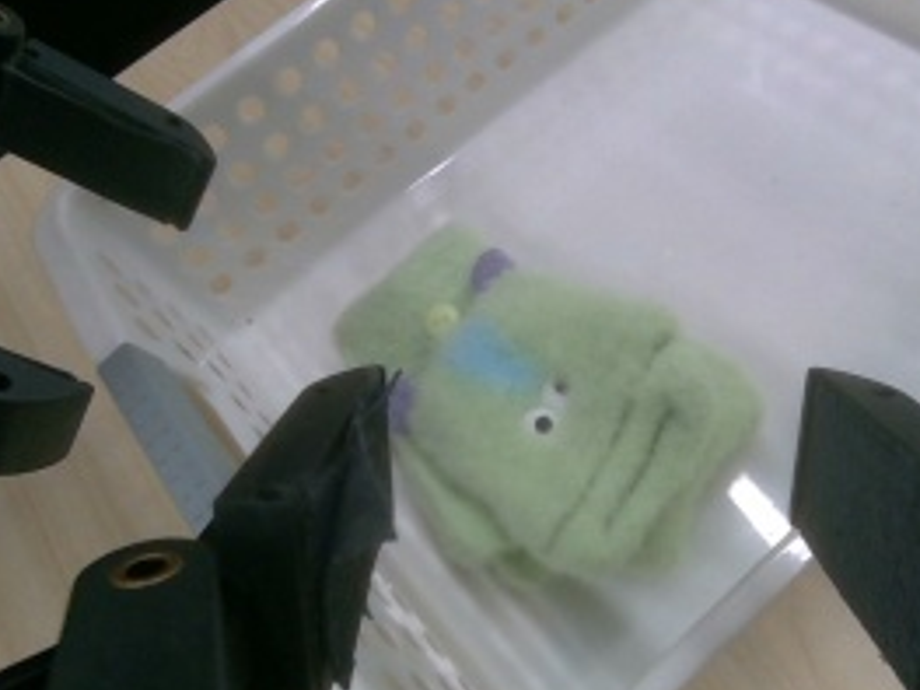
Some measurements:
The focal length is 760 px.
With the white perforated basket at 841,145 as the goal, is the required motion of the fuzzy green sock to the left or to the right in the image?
right

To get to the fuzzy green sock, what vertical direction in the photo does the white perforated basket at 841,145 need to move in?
down

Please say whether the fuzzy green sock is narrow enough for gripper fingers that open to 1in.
no

